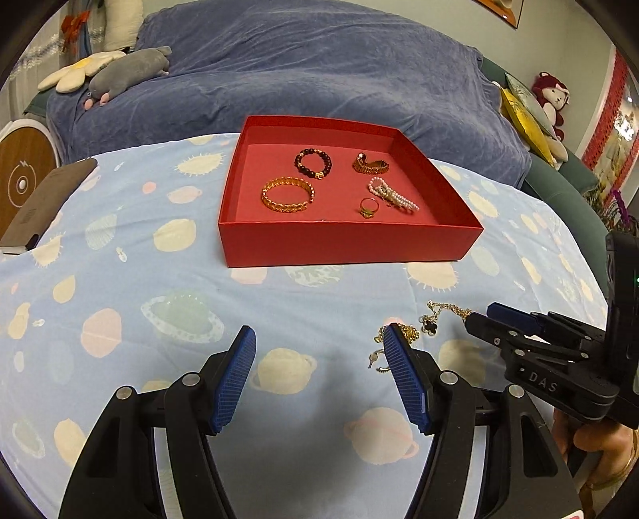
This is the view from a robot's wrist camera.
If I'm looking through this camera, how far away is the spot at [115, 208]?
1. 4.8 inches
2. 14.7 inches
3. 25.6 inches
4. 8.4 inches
4. 8.4 inches

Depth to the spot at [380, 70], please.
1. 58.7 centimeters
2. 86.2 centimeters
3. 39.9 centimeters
2. 86.2 centimeters

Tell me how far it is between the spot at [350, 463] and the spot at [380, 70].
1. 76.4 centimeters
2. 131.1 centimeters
2. 131.1 centimeters

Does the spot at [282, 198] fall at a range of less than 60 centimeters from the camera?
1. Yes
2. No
1. Yes

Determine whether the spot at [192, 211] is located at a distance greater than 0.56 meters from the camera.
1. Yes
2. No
2. No

